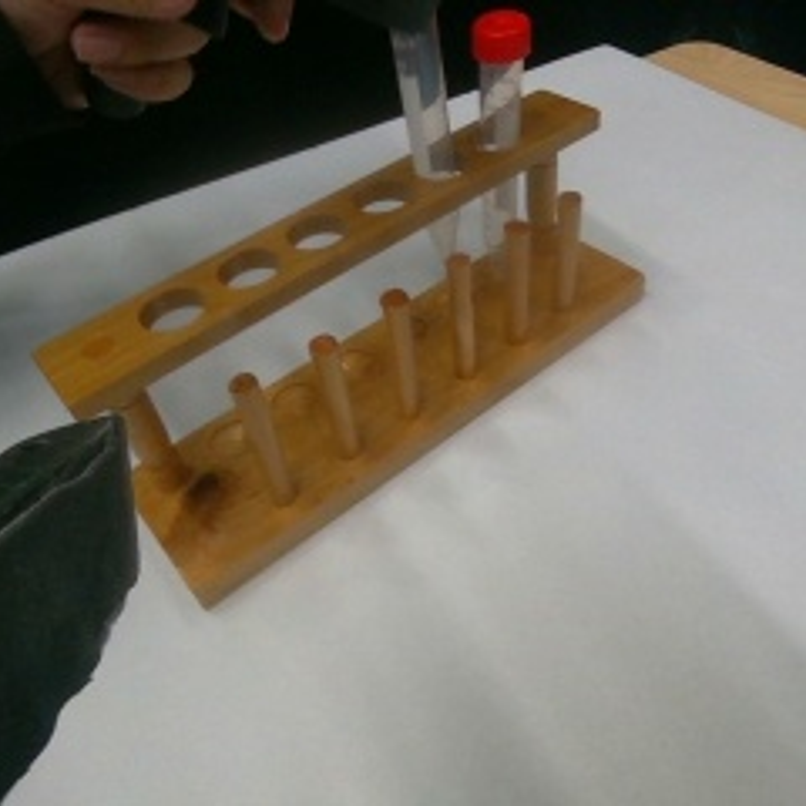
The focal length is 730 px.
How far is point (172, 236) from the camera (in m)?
0.433
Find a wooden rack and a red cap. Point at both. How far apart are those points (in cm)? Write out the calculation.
Wooden rack: pixel (246, 485), depth: about 27.7 cm
Red cap: pixel (491, 45), depth: about 26.1 cm
Gap across the image: about 18.4 cm
Depth gap = 27.7 - 26.1 = 1.6 cm
Distance = sqrt(gap across the image^2 + depth gap^2) = sqrt(18.4^2 + 1.6^2) = 18.5 cm
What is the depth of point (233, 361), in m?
0.350
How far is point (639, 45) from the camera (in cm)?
141.7
